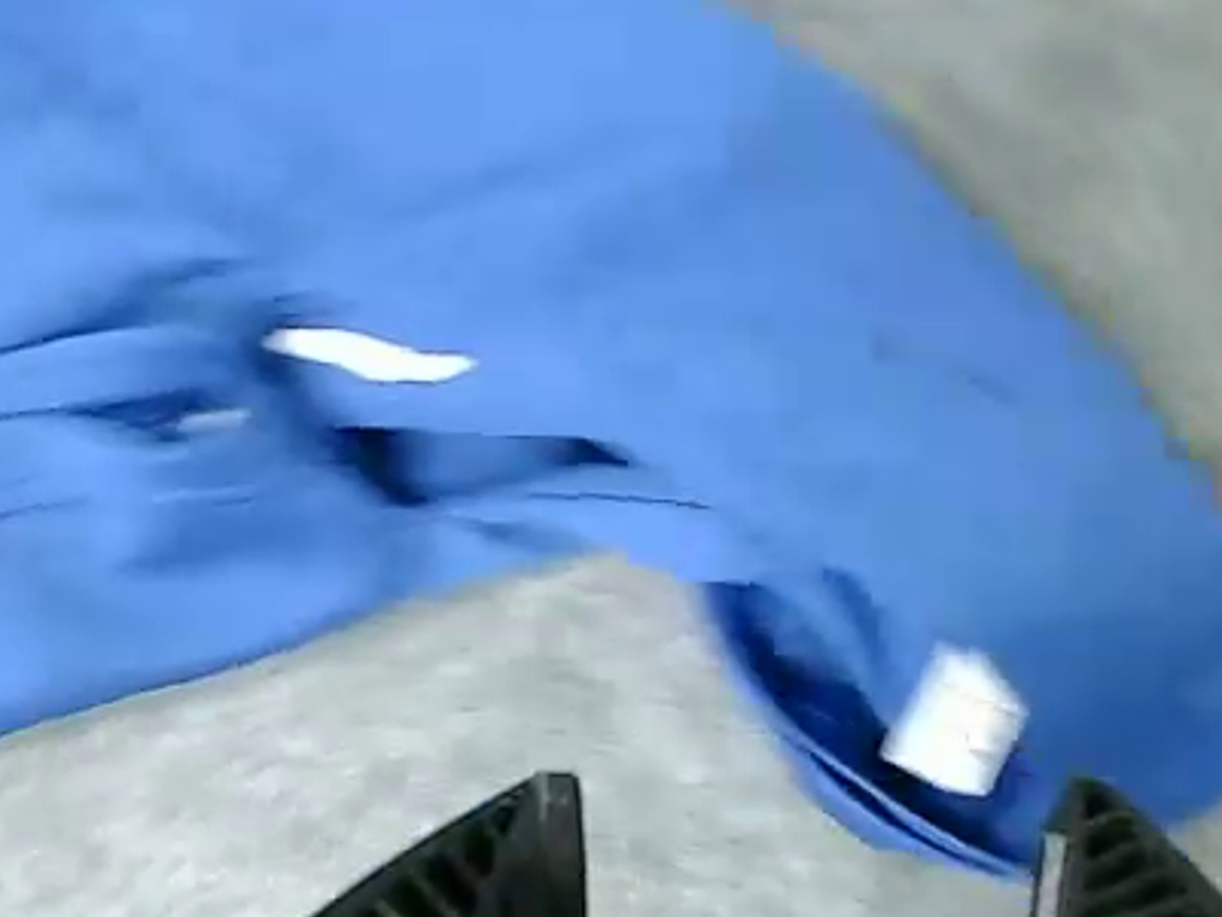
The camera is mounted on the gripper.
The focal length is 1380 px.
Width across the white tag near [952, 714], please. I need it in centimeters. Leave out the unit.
2.1

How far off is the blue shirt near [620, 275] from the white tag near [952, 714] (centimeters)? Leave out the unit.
10.5

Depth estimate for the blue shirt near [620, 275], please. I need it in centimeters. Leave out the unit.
26.4

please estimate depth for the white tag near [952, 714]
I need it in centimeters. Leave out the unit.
26.4

